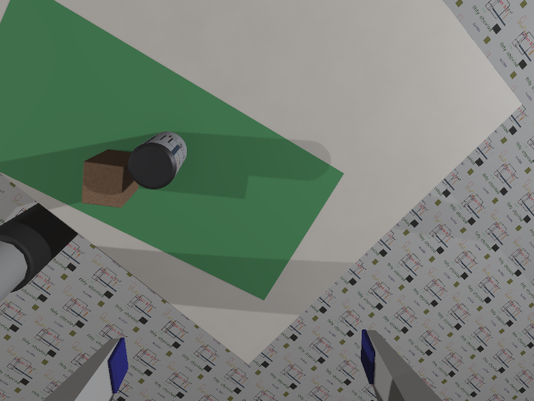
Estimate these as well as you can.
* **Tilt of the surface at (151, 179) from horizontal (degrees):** 0
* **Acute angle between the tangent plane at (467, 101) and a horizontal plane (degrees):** 0
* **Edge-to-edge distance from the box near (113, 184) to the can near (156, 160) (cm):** 1.1
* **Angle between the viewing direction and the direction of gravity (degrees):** 16
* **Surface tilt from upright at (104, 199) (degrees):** 90
